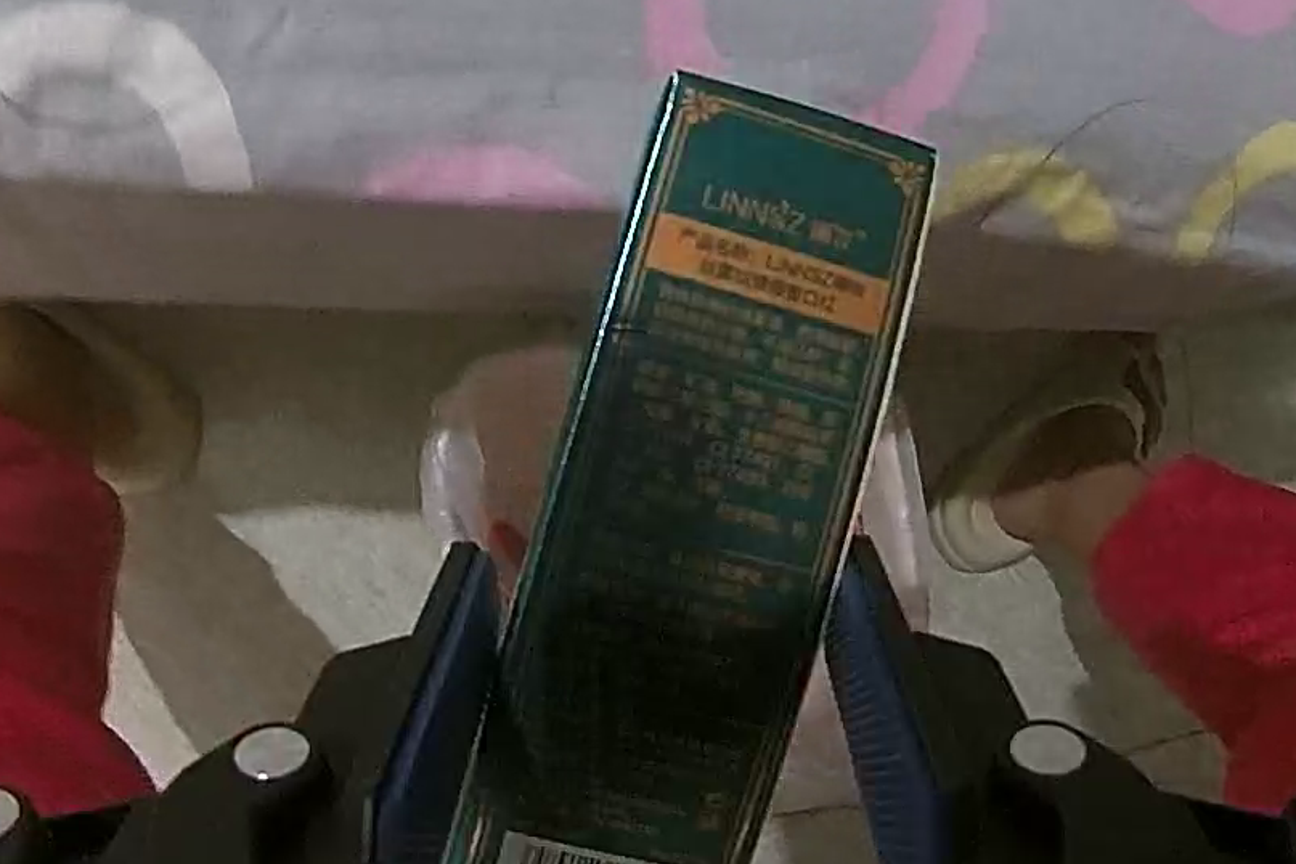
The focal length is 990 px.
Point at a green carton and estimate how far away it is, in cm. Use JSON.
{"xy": [688, 524], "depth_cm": 10.8}
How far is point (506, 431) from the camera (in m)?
0.47
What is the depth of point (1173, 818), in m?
0.07
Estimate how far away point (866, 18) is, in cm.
26.4
